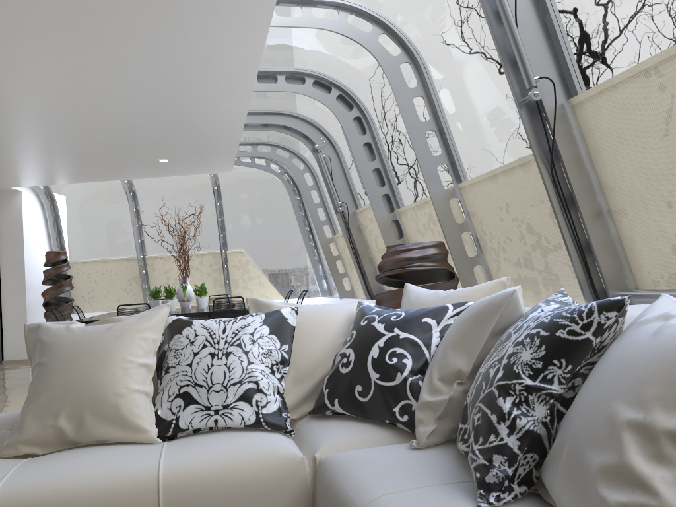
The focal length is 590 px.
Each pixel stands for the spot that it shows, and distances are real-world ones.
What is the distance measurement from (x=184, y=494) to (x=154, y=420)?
16.0 inches

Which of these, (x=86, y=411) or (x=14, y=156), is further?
(x=14, y=156)

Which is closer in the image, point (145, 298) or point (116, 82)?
point (116, 82)

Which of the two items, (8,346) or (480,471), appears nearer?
(480,471)

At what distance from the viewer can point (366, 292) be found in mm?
7806

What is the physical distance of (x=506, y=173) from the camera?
409 centimetres

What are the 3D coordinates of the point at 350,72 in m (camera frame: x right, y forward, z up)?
(0.12, 5.87, 1.82)

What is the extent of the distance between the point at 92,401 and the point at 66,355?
22cm

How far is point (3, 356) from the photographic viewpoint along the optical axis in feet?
32.2

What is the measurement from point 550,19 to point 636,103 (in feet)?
2.47

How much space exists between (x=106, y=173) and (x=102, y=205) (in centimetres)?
210

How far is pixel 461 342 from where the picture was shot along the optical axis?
1782 millimetres

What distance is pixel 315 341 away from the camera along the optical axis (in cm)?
242

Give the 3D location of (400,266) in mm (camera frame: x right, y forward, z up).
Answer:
(412, 3868, -85)

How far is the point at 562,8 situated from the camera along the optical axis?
3.16 meters

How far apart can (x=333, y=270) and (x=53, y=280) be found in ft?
15.6

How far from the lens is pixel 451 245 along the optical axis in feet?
15.8

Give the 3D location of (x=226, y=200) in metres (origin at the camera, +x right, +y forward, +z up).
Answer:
(-2.07, 10.87, 0.99)

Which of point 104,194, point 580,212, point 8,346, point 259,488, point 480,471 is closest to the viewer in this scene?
point 480,471

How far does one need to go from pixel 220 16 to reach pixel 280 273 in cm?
742

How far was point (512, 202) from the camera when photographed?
4141 millimetres

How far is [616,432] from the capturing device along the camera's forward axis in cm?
100

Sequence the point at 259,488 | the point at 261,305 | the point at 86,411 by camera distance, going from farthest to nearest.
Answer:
the point at 261,305, the point at 86,411, the point at 259,488
